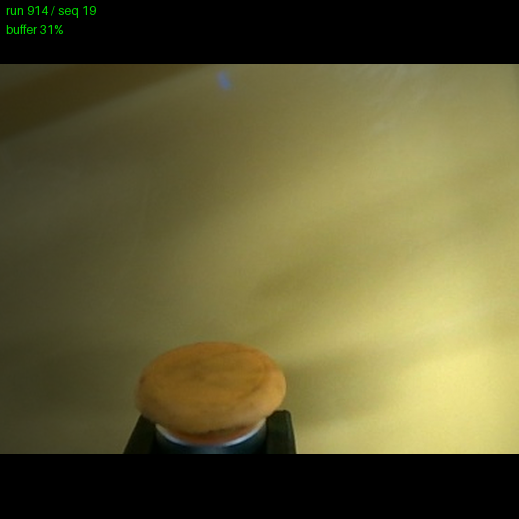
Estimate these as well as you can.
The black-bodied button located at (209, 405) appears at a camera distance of twelve centimetres.
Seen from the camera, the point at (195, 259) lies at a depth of seventeen centimetres.
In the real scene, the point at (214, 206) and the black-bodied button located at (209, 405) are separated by seven centimetres, point to point.
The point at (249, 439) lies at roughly thirteen centimetres from the camera.
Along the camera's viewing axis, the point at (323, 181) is sixteen centimetres out.
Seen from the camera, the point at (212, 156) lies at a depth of sixteen centimetres.
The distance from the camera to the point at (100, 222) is seventeen centimetres.
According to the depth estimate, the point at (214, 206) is seventeen centimetres from the camera.
